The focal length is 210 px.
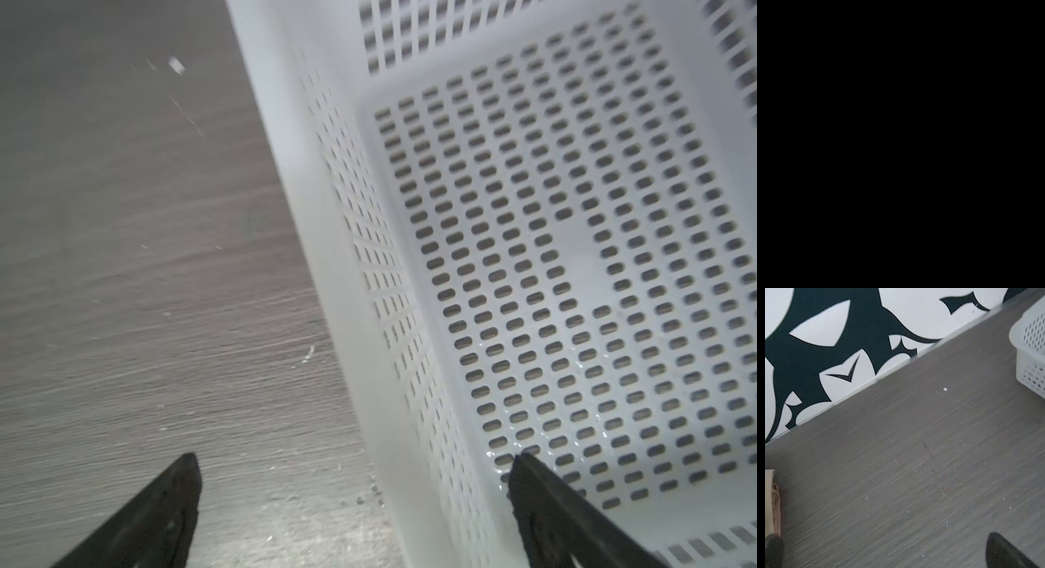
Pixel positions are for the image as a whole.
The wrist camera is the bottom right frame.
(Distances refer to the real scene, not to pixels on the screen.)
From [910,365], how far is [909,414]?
0.13 meters

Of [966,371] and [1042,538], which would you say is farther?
[966,371]

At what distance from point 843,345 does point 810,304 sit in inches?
3.70

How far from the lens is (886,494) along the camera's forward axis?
0.37 metres

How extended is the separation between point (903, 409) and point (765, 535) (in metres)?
0.32

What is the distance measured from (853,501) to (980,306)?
525 mm

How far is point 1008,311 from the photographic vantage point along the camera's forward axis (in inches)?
21.60

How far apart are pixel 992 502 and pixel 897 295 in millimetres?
389

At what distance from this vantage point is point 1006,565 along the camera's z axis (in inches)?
3.30

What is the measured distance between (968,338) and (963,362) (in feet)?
0.23

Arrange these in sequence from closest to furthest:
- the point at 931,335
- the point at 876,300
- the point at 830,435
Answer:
the point at 876,300, the point at 830,435, the point at 931,335

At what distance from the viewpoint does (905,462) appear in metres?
0.40

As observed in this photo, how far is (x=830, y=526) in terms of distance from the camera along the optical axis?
13.86 inches

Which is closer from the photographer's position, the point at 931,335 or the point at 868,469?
the point at 868,469

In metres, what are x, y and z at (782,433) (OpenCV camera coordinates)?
(-0.293, 0.013, 0.467)

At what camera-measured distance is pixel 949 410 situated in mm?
438

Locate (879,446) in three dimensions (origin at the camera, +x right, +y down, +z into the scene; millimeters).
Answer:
(-52, 34, 415)

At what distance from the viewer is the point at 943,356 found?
50.4 cm

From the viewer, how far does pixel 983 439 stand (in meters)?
0.40

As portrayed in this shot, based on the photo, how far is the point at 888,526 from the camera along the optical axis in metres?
0.35

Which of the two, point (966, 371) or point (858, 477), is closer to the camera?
point (858, 477)

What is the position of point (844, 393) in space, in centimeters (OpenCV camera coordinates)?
(-14.9, -7.9, 49.4)

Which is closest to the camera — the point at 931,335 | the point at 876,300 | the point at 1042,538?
the point at 1042,538
